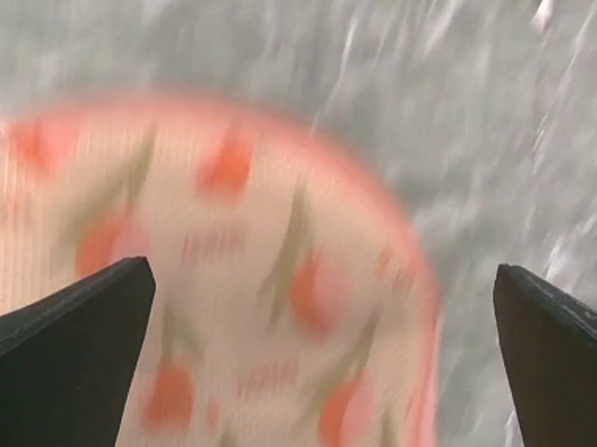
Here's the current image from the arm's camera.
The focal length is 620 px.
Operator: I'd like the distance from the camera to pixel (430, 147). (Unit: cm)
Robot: About 27.6 centimetres.
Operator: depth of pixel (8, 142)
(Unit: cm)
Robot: About 18.6 centimetres.
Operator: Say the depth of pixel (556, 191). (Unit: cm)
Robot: About 30.5 centimetres.
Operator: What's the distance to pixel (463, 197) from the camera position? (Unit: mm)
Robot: About 283 millimetres.
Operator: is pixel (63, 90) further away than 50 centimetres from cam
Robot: Nope.
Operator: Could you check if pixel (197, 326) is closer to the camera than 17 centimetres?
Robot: Nope.
